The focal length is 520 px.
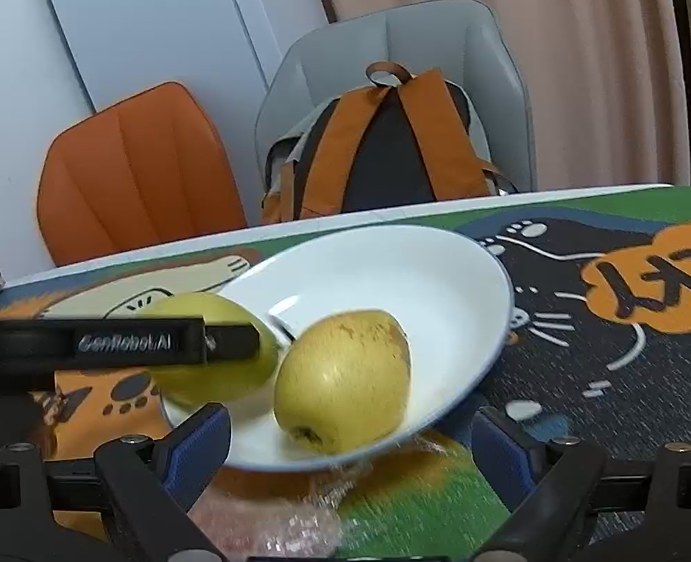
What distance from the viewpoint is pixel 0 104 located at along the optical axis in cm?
95.6

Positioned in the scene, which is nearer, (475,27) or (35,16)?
(475,27)

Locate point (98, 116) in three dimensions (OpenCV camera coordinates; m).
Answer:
(-0.600, -0.401, 1.118)

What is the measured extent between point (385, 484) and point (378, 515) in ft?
0.059

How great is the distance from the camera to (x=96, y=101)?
1172 millimetres

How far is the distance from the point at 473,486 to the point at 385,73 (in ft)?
2.070

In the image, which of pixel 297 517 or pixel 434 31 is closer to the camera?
pixel 297 517

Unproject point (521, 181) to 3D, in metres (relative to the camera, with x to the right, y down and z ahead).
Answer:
(0.244, -0.139, 0.690)

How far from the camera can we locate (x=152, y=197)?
3.714 feet

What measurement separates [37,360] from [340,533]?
143 mm

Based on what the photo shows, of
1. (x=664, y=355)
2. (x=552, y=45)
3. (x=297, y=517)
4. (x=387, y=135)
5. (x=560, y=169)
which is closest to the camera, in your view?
(x=297, y=517)

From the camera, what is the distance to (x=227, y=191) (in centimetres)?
107.7

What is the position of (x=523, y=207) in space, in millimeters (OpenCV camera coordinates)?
(150, -62, 418)

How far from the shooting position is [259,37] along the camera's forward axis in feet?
3.339

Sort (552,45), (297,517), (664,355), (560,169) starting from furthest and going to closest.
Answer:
(560,169), (552,45), (664,355), (297,517)

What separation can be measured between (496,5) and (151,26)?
2.939 ft

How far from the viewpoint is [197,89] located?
1103mm

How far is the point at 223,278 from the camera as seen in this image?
0.472 m

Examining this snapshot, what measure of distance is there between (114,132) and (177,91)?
18.9 centimetres

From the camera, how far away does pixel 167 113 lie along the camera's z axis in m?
1.067

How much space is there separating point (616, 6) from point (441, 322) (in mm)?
1326

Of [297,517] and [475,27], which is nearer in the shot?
[297,517]

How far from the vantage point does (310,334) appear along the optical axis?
0.803 ft
